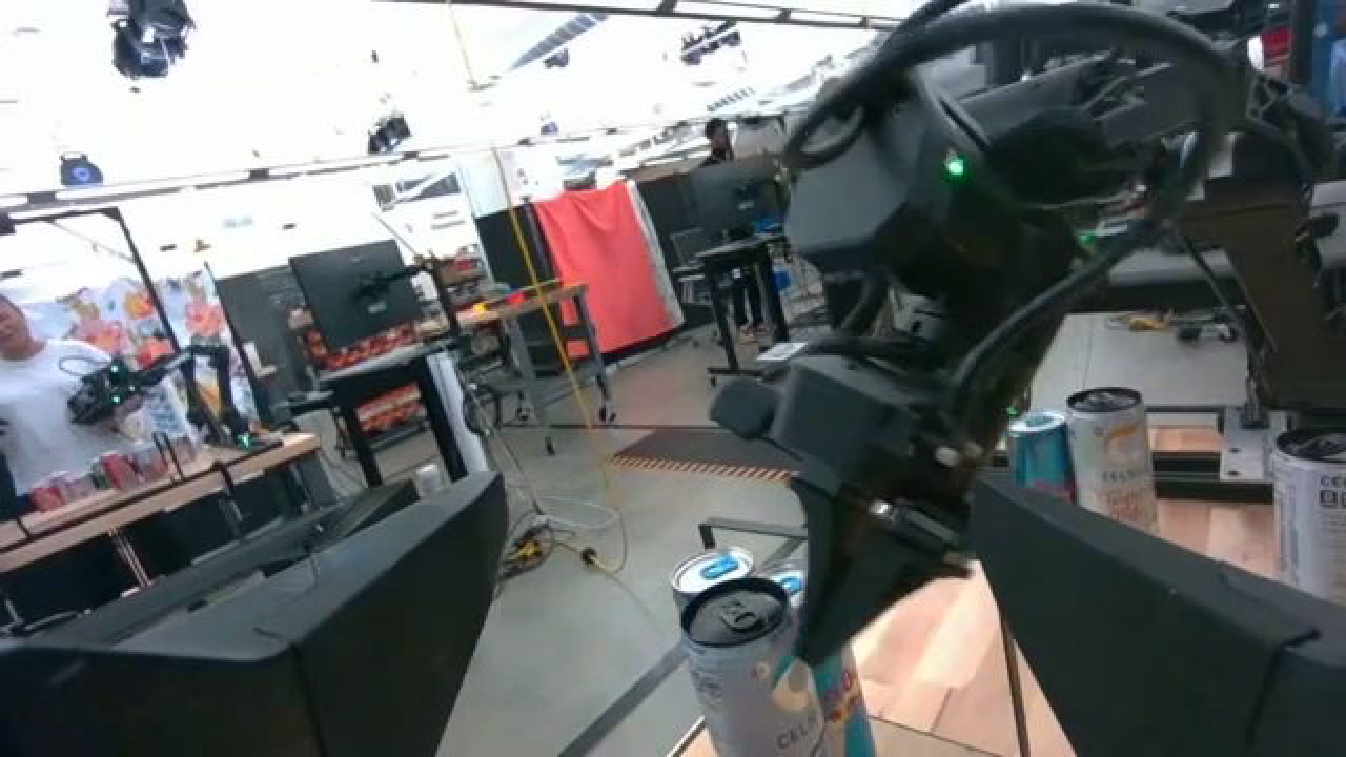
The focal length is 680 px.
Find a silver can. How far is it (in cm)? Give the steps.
Location: (722, 564)
Edges: (671, 590), (748, 551)
Span in the image = sqrt((748 - 671)^2 + (590 - 551)^2) = 86 px
True span: about 5.5 cm
Depth = focal length * true span / span in the image = 680 * 5.5 / 86 = 43.5 cm
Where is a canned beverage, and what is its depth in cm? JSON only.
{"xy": [1109, 430], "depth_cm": 54.3}
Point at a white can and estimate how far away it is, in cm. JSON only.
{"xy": [1311, 448], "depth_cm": 41.0}
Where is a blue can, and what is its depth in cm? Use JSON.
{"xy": [1035, 434], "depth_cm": 58.9}
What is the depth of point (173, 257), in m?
4.00
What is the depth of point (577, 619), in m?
2.36
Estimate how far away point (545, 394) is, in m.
5.01
